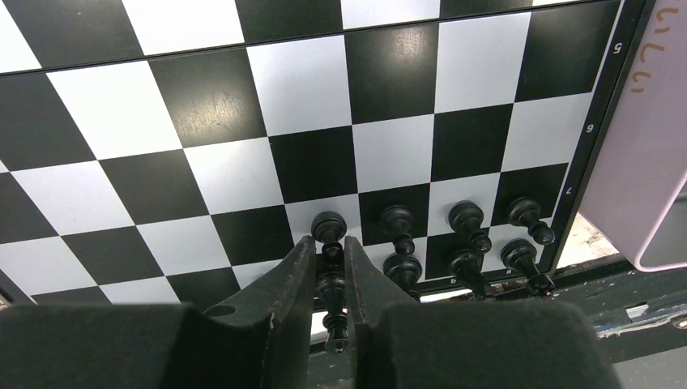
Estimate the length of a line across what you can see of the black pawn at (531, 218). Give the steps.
Real size ≈ 2.3 cm
Edges: (510, 203), (554, 235)
Size in the image = √((554 − 510)² + (235 − 203)²) = 54 px
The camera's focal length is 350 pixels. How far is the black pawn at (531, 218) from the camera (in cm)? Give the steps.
Distance from the camera = focal length × real size / size in the image = 350 × 2.3 / 54 = 14.9 cm
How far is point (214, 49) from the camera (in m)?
0.11
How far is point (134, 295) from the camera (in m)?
0.17
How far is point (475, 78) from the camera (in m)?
0.13
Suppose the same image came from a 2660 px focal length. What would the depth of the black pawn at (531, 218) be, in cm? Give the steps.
Distance from the camera = focal length × real size / size in the image = 2660 × 2.3 / 54 = 113.3 cm
